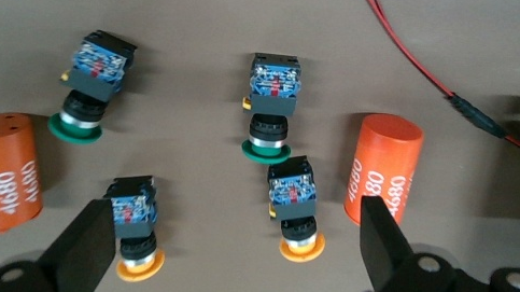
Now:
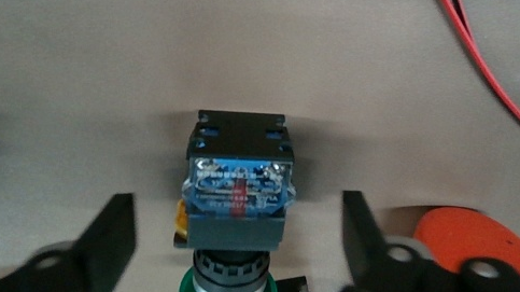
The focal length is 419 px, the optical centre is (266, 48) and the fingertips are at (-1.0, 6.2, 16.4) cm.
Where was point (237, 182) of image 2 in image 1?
[275, 77]
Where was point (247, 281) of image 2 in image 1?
[277, 133]
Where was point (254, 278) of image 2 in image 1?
[280, 132]
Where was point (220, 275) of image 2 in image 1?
[264, 128]
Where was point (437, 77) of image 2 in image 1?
[370, 39]
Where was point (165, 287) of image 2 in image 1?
[229, 158]
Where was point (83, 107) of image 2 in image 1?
[200, 49]
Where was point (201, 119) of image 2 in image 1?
[257, 54]
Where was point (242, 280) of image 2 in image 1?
[275, 132]
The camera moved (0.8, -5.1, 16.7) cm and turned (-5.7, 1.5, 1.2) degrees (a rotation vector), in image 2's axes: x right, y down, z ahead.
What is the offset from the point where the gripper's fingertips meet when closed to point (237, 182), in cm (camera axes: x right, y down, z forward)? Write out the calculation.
Same point in image 1: (275, 77)
Lens distortion: small
Without the rotation = (275, 77) rotated by (5.7, -1.5, -1.2) degrees = (264, 35)
Disparity in y = 35 - 182 = -147 px
Pixels from centre = 35 - 48 = -13 px
Depth = (focal length × move down - pixels from centre × move ahead) / disparity = (419 × (-5.1) - (-13) × 16.7) / (-147) = (-2136.9 - (-217.1)) / (-147) = -1919.8 / (-147) = 13.1 cm
Right of the camera = (x - centre x) × depth / focal length = (237 - 266) × 13.1 / 419 = -0.9 cm
Down from the camera = (y - centre y) × depth / focal length = (182 - 48) × 13.1 / 419 = 4.2 cm
Offset = (right, down, depth) - fingertips = (-0.9, 4.2, 13.1) - (-1.0, 6.2, 16.4) = (0.1, -2.0, -3.3) cm
Between the fingers? no
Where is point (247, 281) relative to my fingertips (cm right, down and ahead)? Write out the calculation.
Same point in image 1: (277, 133)
Lens distortion: small
Without the rotation = (277, 133) rotated by (5.7, -1.5, -1.2) degrees = (267, 90)
Disparity in y = 90 - 281 = -191 px
Pixels from centre = 90 - 48 = 42 px
Depth = (focal length × move down - pixels from centre × move ahead) / disparity = (419 × (-5.1) - 42 × 16.7) / (-191) = (-2136.9 - 701.4) / (-191) = -2838.3 / (-191) = 14.9 cm
Right of the camera = (x - centre x) × depth / focal length = (247 - 266) × 14.9 / 419 = -0.7 cm
Down from the camera = (y - centre y) × depth / focal length = (281 - 48) × 14.9 / 419 = 8.3 cm
Offset = (right, down, depth) - fingertips = (-0.7, 8.3, 14.9) - (-1.0, 6.2, 16.4) = (0.3, 2.1, -1.5) cm
Between the fingers? no
